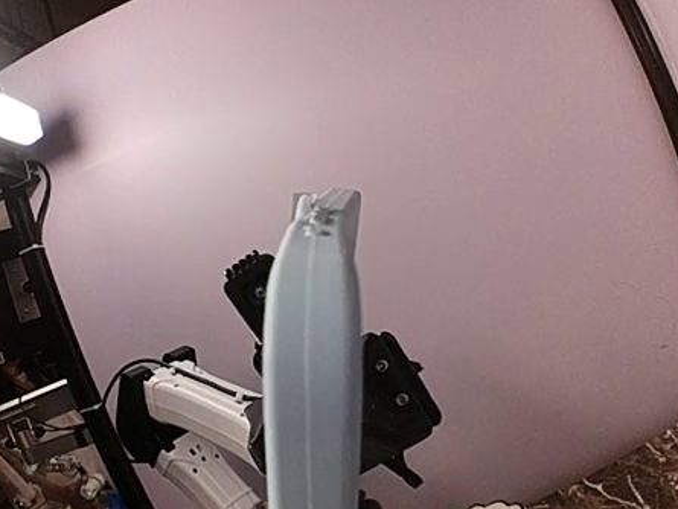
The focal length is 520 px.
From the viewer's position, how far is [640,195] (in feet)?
2.398

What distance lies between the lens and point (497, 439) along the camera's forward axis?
725mm

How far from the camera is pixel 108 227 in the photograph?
27.93 inches

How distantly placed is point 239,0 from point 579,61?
1.737ft

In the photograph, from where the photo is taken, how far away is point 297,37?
0.708m

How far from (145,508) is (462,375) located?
20.41 inches

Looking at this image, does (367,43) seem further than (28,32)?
No

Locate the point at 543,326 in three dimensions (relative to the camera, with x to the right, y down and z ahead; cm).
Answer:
(30.2, 10.6, 72.9)

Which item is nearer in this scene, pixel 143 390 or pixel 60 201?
pixel 143 390

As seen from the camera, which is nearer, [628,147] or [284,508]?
[284,508]

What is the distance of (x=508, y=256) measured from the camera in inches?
28.59

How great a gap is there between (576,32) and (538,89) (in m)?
0.129

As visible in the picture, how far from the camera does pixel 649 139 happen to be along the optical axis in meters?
0.730

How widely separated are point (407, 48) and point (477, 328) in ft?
1.362

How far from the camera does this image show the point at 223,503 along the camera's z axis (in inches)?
20.14

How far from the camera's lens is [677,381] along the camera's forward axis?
2.402 feet

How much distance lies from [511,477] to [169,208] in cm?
65.0

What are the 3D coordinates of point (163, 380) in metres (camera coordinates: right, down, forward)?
(-0.181, 0.131, 0.511)

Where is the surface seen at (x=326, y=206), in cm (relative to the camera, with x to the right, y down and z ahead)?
(-0.2, -0.7, 7.8)

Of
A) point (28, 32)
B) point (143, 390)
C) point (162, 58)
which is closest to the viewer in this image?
point (143, 390)

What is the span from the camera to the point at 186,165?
2.329 ft

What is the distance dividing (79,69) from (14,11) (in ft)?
9.922

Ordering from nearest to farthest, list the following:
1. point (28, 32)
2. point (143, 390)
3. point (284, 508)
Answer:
point (284, 508), point (143, 390), point (28, 32)
